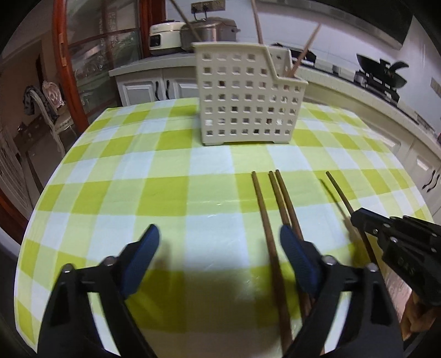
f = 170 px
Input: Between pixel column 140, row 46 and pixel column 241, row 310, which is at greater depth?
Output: pixel column 140, row 46
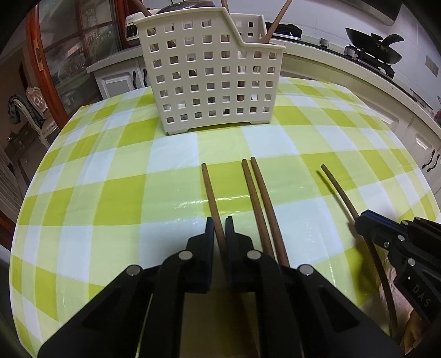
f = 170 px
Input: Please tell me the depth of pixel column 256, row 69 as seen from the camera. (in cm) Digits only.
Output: 15.3
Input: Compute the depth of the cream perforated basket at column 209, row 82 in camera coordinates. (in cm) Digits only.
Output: 15.7
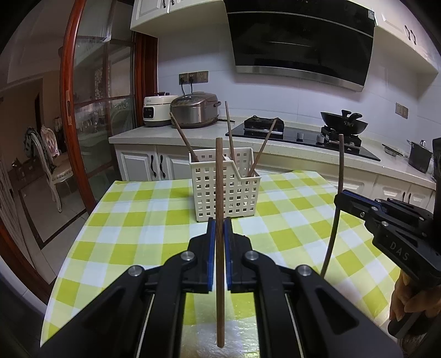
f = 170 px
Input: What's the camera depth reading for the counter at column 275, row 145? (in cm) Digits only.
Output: 63.1
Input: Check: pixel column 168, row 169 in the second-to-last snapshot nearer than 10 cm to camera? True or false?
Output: false
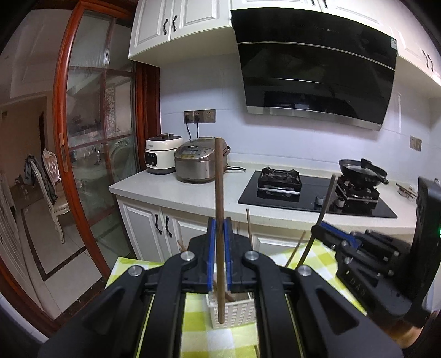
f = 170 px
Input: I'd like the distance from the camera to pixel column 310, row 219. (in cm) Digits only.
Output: 54.2
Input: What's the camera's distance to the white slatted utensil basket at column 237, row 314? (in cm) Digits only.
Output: 25.3
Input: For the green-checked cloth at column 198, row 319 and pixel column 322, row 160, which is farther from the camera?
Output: pixel column 322, row 160
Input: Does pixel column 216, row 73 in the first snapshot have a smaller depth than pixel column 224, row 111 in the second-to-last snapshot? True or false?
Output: true
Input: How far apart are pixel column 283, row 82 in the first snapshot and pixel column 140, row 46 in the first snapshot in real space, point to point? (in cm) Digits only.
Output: 136.6
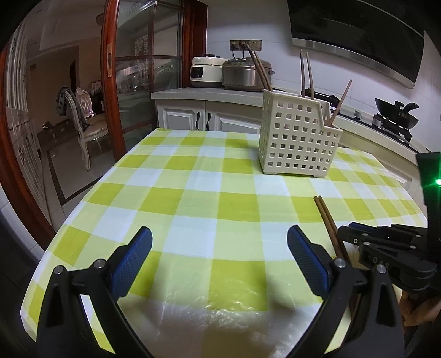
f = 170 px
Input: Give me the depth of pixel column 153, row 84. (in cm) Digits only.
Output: 104.0
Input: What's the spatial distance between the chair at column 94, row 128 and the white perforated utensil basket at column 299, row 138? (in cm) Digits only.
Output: 217.7
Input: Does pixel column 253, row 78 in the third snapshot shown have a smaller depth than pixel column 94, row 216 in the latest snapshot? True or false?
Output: false
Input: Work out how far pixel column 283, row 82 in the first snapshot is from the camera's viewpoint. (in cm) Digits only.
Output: 17.7
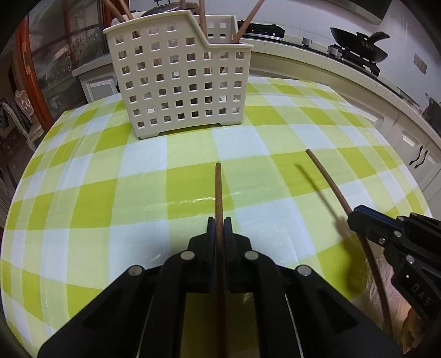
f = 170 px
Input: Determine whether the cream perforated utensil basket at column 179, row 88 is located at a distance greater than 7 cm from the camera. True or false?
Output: true
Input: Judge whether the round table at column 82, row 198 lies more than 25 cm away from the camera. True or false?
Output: false
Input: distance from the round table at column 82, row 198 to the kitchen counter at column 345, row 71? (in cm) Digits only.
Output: 64.5
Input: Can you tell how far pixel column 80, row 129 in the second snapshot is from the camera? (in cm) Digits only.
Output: 25.4
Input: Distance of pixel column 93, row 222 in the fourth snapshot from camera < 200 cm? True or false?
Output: true
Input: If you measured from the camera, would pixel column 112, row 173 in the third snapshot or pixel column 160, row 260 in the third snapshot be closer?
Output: pixel column 160, row 260 in the third snapshot
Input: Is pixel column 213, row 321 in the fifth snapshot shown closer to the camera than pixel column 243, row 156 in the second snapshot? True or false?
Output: true
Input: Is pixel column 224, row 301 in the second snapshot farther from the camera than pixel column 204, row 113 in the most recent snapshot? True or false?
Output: false
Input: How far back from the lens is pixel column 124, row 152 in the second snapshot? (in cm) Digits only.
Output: 19.1
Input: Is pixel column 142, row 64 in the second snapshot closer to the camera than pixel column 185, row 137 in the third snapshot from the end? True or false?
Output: true
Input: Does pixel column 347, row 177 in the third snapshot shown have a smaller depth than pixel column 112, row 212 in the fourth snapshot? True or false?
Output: true
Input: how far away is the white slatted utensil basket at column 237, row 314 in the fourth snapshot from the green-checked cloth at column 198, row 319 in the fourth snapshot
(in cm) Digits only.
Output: 12.4
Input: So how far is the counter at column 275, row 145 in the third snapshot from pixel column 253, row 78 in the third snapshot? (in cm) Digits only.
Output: 71.1
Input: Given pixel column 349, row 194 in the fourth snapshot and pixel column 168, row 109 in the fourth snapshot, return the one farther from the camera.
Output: pixel column 168, row 109 in the fourth snapshot
